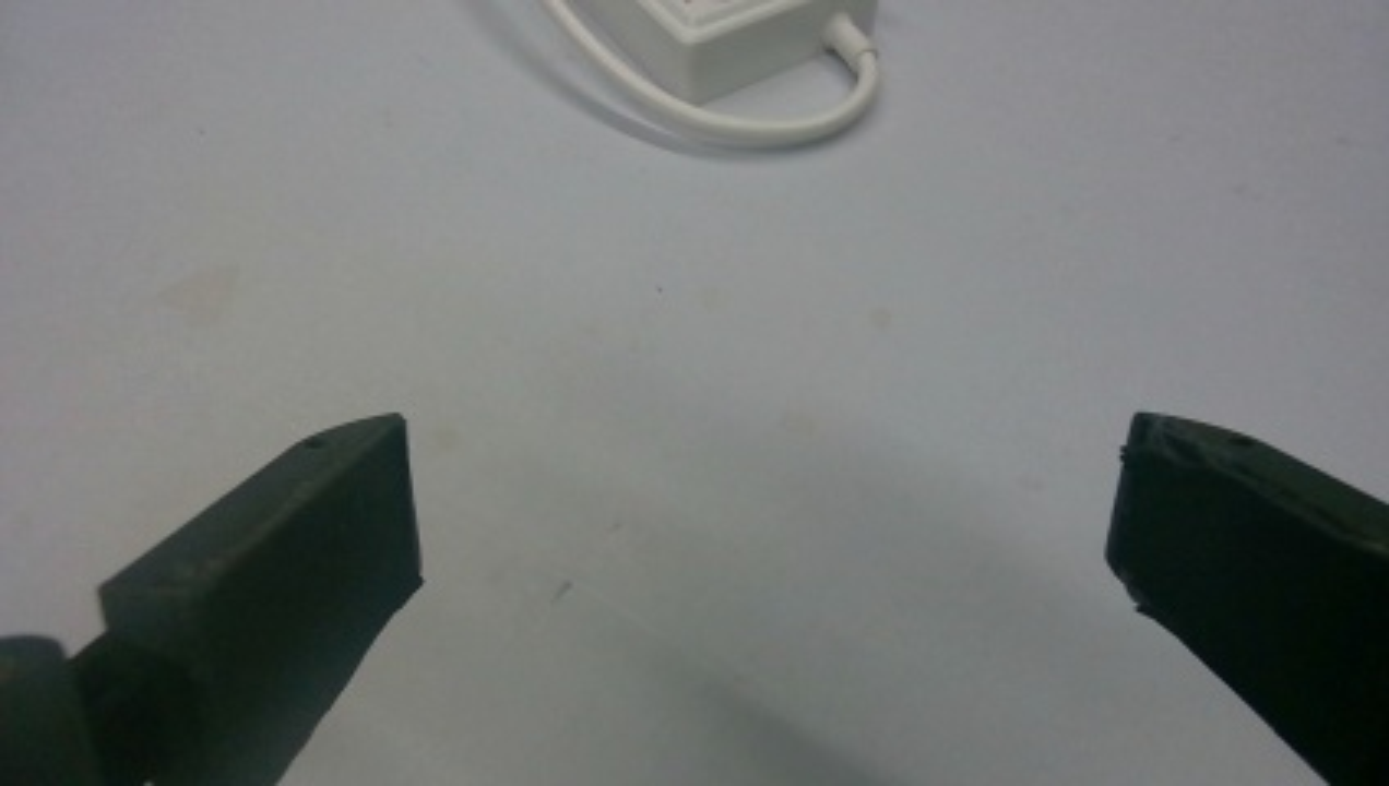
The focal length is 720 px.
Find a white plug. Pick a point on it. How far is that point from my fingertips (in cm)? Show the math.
Where the fingertips would meet: at (749, 433), depth ≈ 11.2 cm
White plug: at (705, 44), depth ≈ 22.9 cm
Forward = object depth - fingertip depth = 22.9 - 11.2 = 11.7 cm
Right of the fingertips ≈ -0.5 cm
Down from the fingertips ≈ -11.9 cm
Straight-line distance = √(forward² + right² + down²) = √(11.7² + (-0.5)² + (-11.9)²) = 16.7 cm
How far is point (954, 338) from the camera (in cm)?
19.5
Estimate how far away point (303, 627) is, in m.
0.068
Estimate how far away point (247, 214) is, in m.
0.216
